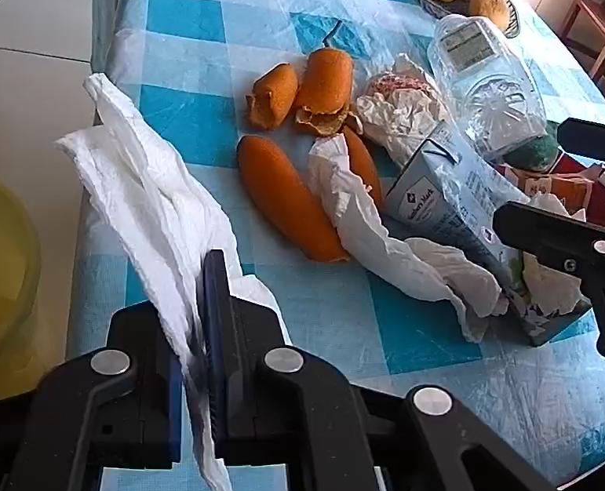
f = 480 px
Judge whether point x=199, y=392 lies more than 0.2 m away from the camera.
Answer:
No.
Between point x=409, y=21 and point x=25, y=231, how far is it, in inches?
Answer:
About 15.4 in.
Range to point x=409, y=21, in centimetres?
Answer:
About 40.2 cm.
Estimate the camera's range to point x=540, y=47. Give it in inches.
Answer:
About 18.3 in.
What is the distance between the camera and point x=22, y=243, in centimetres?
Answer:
About 39.7 cm.
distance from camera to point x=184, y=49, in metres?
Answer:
About 0.282 m.
